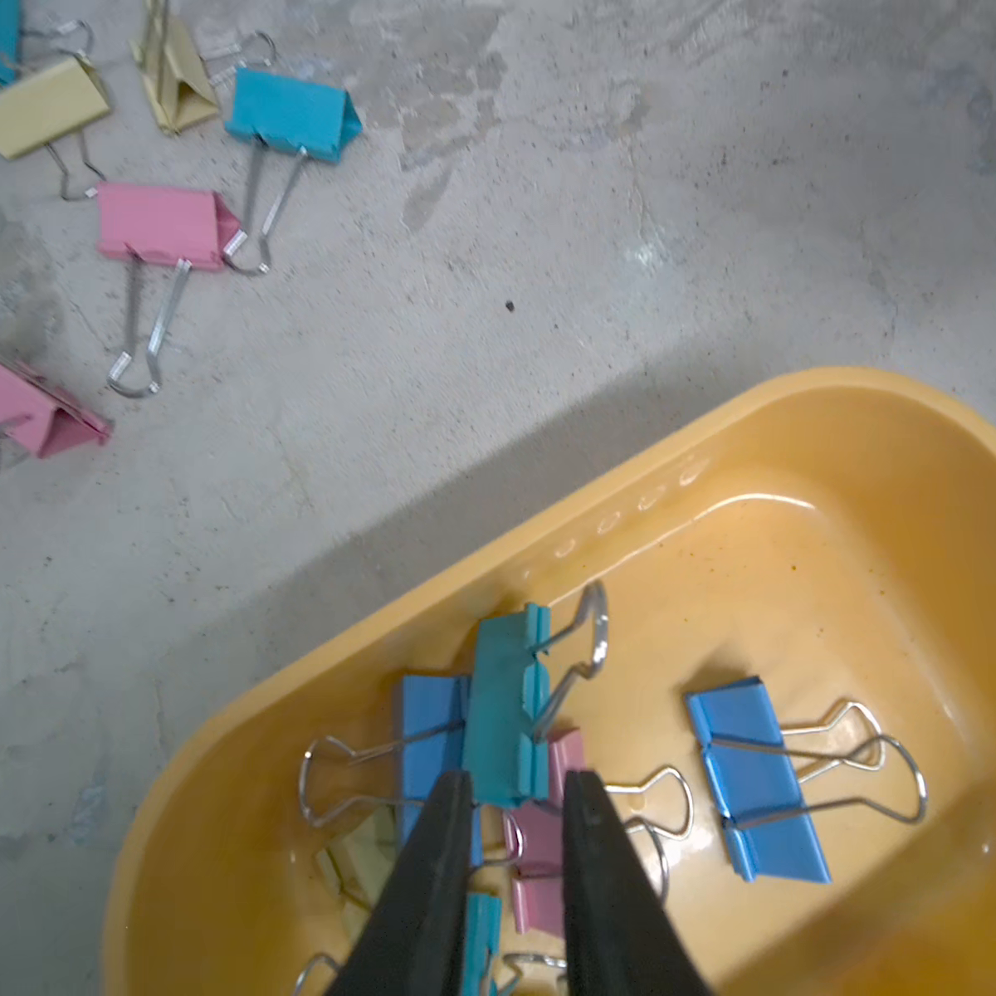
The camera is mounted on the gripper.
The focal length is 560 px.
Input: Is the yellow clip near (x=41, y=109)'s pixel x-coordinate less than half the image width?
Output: yes
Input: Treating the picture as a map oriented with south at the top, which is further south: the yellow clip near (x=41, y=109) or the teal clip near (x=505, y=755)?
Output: the yellow clip
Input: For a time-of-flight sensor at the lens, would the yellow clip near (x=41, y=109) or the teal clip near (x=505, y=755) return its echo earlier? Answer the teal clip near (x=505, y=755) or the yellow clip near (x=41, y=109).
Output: the teal clip
